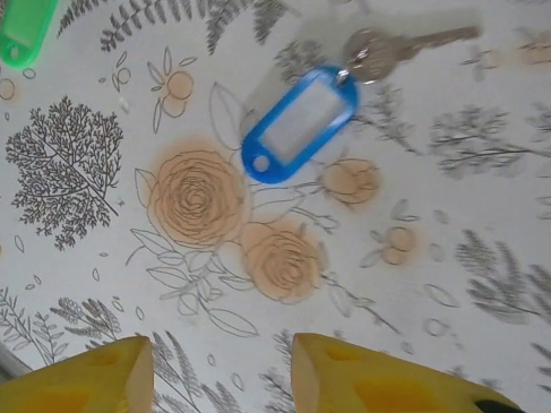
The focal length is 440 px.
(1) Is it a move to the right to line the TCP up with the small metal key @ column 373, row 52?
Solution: Yes
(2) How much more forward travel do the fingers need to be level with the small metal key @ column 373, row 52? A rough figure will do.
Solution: 3 in
